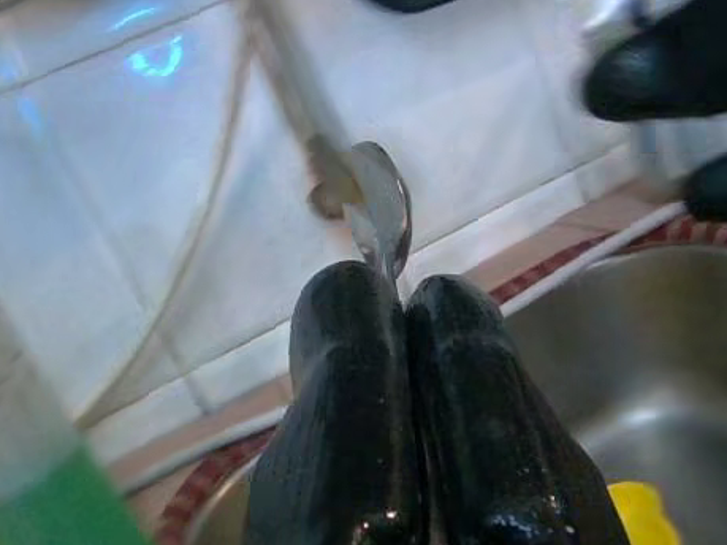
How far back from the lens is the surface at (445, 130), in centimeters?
Around 52cm.
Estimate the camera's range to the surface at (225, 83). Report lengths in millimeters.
Close to 461mm.
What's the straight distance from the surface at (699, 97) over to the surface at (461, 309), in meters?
Roughly 0.09m.
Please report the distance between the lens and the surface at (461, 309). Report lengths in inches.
Close to 3in.
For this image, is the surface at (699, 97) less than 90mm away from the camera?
No.
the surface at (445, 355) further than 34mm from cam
Yes.
